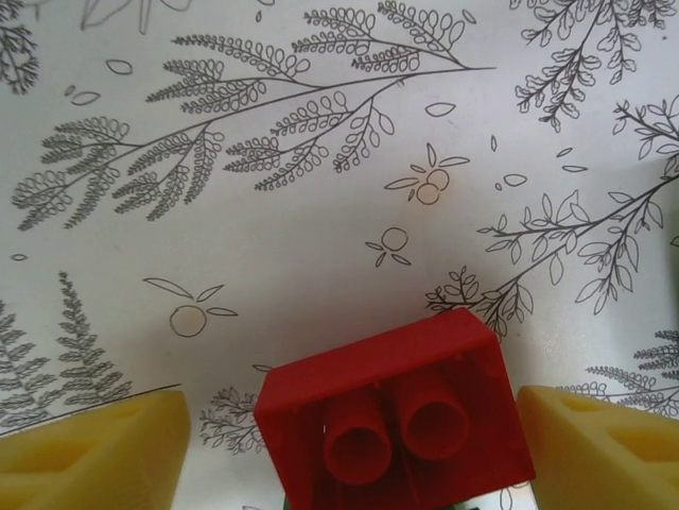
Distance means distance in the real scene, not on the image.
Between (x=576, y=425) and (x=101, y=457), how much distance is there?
0.260 ft

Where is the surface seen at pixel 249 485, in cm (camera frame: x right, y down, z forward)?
(-2.4, 5.8, 10.4)

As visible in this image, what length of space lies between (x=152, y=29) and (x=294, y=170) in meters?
0.042

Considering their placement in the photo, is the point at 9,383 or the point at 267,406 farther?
the point at 9,383

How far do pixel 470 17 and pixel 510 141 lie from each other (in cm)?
2.8

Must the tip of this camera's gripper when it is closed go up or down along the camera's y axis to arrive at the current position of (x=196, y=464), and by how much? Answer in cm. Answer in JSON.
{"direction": "down", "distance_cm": 1.8}

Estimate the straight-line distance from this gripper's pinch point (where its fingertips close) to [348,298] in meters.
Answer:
0.025

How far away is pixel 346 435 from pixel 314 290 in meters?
0.032

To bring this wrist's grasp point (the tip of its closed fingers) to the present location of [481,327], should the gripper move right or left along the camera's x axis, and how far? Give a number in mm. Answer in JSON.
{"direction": "right", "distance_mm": 26}

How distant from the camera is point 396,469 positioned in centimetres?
8.7

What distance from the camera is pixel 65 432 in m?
0.072

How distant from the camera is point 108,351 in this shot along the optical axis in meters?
0.098

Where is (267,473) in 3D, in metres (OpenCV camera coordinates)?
(-0.019, 0.055, 0.104)

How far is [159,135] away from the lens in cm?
9.1

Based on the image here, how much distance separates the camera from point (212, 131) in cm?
9.1

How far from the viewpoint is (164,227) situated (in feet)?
0.309

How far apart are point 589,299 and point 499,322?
0.074ft

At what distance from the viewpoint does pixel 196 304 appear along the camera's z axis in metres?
0.097

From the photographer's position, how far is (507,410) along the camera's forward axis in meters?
0.079

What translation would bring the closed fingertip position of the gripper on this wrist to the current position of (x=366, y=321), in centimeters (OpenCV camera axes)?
(0.4, -1.9, 0.5)

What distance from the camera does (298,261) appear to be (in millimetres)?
96

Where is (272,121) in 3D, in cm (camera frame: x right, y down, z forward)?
(-1.6, -3.0, 9.1)

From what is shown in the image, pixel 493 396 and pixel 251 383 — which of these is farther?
pixel 251 383

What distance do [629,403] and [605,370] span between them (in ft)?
0.038
